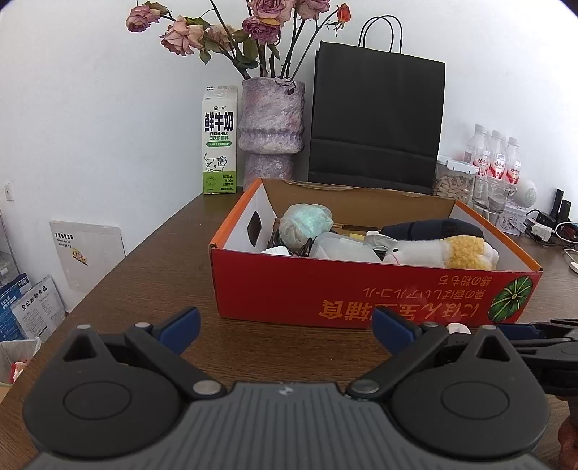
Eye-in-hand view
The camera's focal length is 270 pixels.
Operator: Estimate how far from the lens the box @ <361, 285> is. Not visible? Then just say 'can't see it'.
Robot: 19.0 cm
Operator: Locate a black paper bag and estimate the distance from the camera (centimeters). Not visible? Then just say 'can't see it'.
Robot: <375, 120>, 44.0 cm
